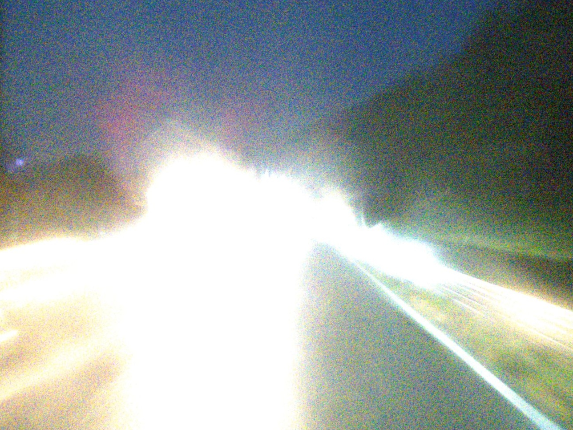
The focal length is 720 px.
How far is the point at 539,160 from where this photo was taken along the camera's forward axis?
20.6 metres

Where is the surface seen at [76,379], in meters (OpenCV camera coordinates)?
(-2.02, 1.51, 7.03)

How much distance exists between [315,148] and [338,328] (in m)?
68.8

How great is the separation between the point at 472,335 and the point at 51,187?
14.6 meters

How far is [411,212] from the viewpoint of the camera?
39.5 m

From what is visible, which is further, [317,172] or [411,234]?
[317,172]

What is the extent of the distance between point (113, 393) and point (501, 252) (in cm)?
1299

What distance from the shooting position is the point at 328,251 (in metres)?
78.6

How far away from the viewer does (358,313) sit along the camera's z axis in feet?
39.0

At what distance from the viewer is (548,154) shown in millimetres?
20691

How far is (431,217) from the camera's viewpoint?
3548cm

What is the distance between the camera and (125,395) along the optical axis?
631 cm

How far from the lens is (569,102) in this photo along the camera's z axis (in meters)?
21.5

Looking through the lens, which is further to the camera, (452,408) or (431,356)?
(431,356)

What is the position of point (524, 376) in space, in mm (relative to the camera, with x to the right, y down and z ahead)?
(2327, 1511, 6916)

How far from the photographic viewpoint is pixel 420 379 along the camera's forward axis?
7.11 metres

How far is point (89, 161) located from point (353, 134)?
55901mm

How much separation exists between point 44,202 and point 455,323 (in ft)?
44.2

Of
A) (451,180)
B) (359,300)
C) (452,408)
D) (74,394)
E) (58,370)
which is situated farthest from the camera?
(451,180)

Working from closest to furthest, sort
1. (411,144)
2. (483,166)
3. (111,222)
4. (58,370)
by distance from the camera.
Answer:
(58,370) < (111,222) < (483,166) < (411,144)

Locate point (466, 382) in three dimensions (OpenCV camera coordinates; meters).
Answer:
(1.77, 1.56, 6.95)

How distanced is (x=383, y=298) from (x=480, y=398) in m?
7.89
